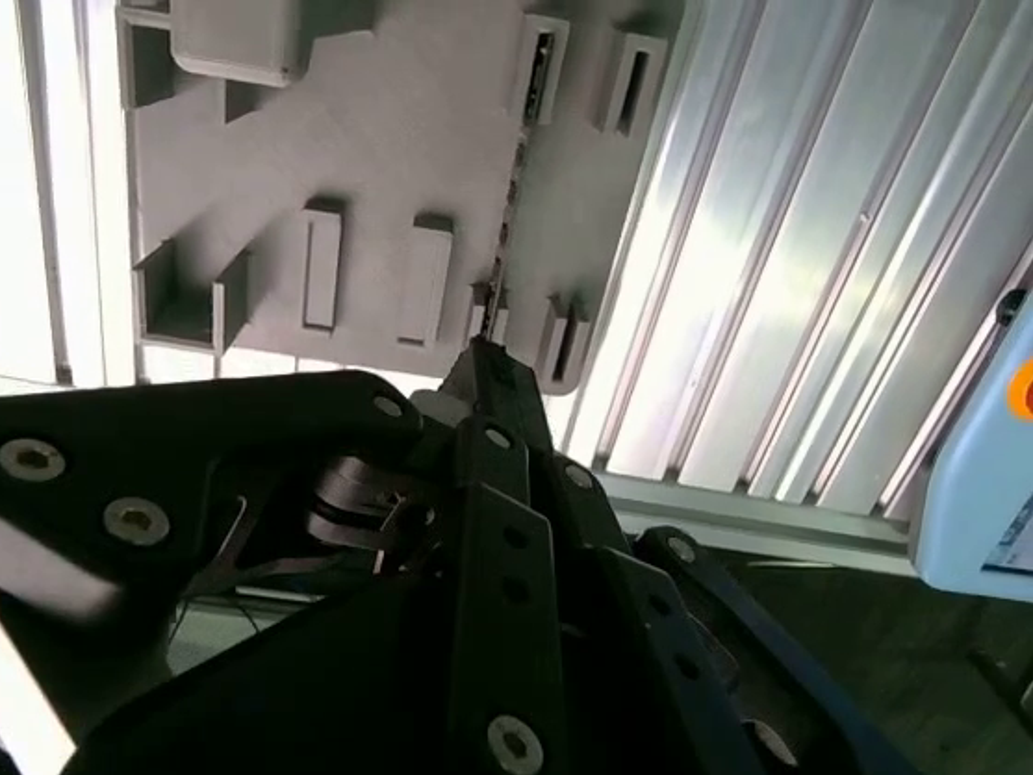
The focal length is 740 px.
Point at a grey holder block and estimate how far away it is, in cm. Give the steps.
Location: (635, 69)
Endpoints: (605, 78), (658, 90)
Size in pixels = √((658 - 605)² + (90 - 78)²) = 54 px
True size ≈ 2.0 cm
Depth = focal length × true size / size in pixels = 740 × 2.0 / 54 = 27.4 cm
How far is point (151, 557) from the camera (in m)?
0.07
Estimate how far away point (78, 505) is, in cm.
7.7
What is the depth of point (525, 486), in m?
0.12
